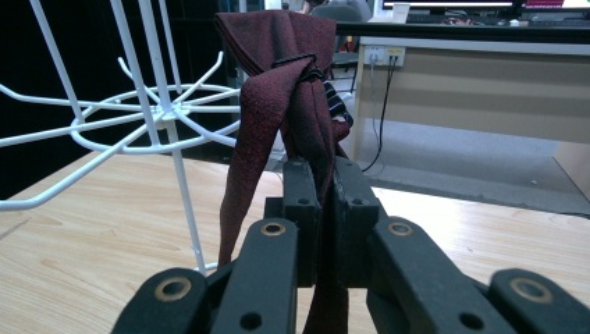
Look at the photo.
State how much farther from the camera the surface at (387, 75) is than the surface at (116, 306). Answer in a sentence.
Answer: Seen from the camera, the surface at (387, 75) lies further off than the surface at (116, 306) by about 1.09 meters.
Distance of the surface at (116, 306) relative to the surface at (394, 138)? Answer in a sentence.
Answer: The Euclidean distance from the surface at (394, 138) to the surface at (116, 306) measures 1.94 meters.
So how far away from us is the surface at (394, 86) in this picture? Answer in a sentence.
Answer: The surface at (394, 86) appears at a camera distance of 1.40 meters.
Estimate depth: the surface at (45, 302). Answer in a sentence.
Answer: From the lens, the surface at (45, 302) is about 0.30 meters away.
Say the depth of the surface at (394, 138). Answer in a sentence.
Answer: Along the camera's viewing axis, the surface at (394, 138) is 2.01 meters out.
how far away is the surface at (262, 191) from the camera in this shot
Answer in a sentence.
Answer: From the viewpoint of this photo, the surface at (262, 191) is 0.45 meters away.
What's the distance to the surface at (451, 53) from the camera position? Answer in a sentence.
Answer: The surface at (451, 53) is at a depth of 1.26 meters.
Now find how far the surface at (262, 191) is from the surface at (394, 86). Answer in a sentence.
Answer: The direct distance between the surface at (394, 86) and the surface at (262, 191) works out to 1.16 meters.
